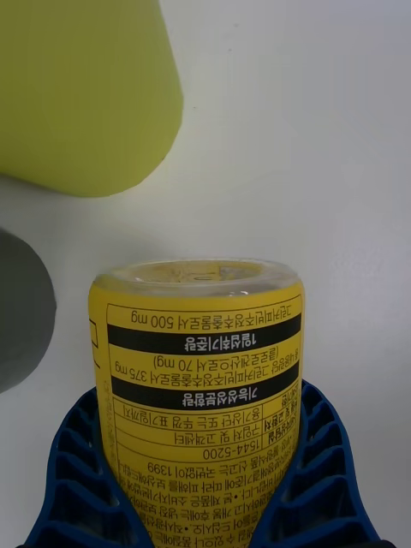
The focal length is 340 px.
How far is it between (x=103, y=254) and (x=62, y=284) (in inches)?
1.84

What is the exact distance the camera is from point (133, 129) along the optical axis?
214mm

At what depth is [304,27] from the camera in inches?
10.57

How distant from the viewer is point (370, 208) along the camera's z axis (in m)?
0.25

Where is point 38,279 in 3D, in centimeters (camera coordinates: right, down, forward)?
(-14.2, 0.3, 28.8)

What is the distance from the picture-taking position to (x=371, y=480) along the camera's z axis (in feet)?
0.78

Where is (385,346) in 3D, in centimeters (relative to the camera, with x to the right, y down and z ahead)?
(13.0, 5.1, 24.0)

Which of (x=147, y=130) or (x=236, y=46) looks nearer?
(x=147, y=130)

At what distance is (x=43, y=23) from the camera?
0.391ft

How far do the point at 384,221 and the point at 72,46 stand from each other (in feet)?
0.73

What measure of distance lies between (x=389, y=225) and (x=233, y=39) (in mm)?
199

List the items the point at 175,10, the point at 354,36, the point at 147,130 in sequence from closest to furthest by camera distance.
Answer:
the point at 147,130 → the point at 354,36 → the point at 175,10

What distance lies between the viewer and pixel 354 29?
26.0cm

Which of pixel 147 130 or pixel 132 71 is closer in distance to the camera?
pixel 132 71

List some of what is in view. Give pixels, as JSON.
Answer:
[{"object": "PET bottle", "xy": [197, 360]}]

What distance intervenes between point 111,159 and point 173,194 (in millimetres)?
70

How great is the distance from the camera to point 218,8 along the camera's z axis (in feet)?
0.93

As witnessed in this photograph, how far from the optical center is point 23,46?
119 millimetres
